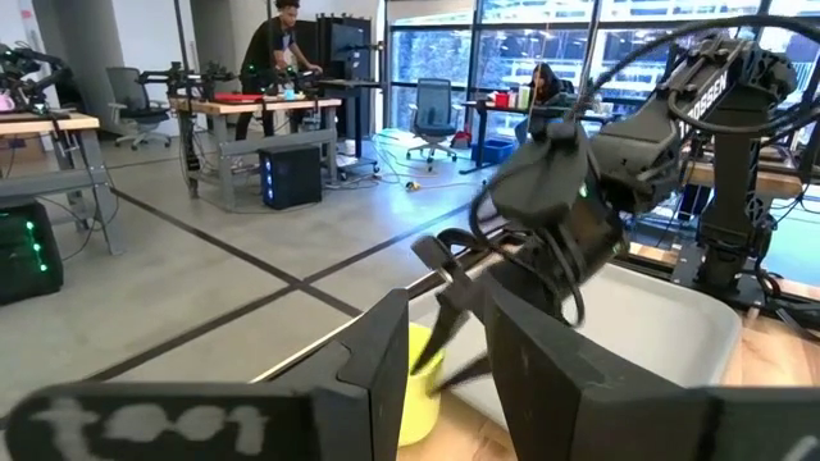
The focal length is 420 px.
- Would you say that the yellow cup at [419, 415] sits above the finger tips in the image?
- No.
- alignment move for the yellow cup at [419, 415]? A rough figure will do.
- 0 cm left, then 23 cm down.
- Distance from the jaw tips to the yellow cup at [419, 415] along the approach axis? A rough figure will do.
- About 21 cm.
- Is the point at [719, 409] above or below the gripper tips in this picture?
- Below.
